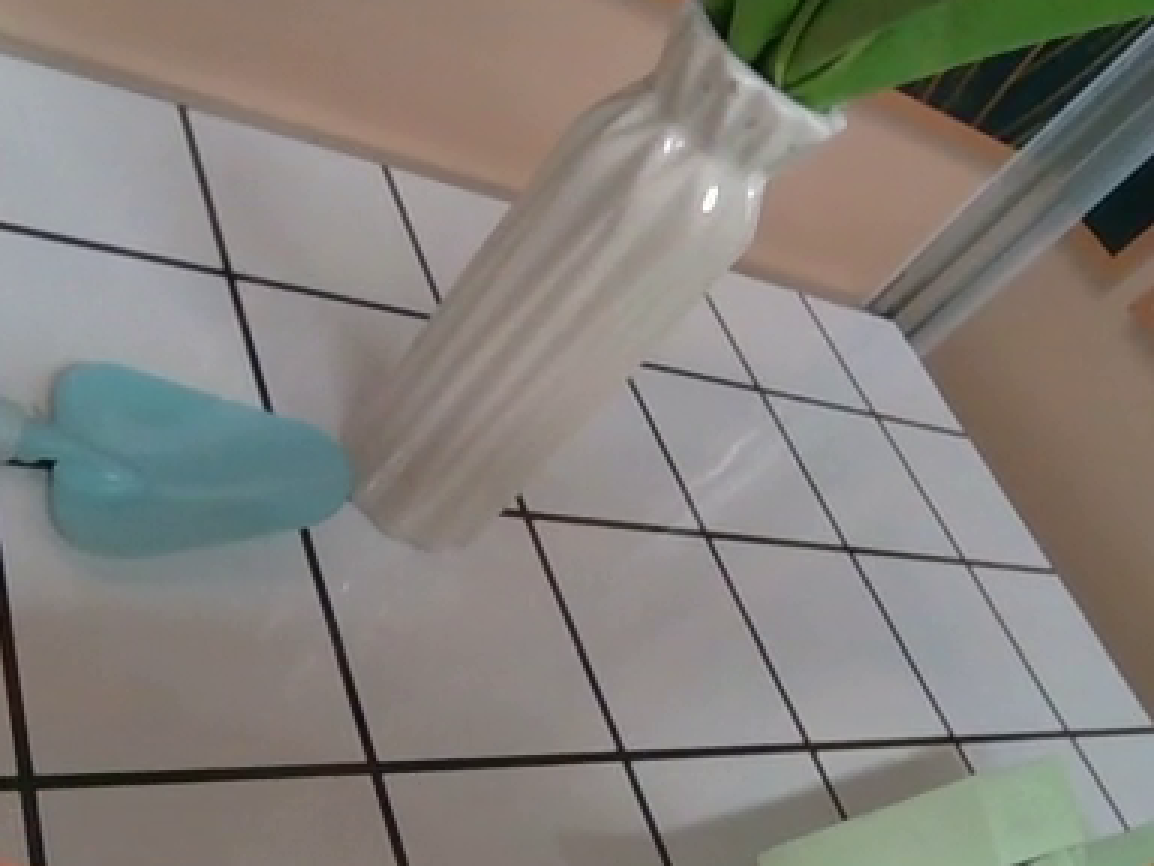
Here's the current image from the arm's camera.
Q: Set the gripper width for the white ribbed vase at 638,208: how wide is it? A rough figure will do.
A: 56 millimetres
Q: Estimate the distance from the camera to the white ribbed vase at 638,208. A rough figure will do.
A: 305 millimetres
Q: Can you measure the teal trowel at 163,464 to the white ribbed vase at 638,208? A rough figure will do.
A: 153 millimetres
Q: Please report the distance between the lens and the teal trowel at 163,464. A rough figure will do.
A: 354 millimetres
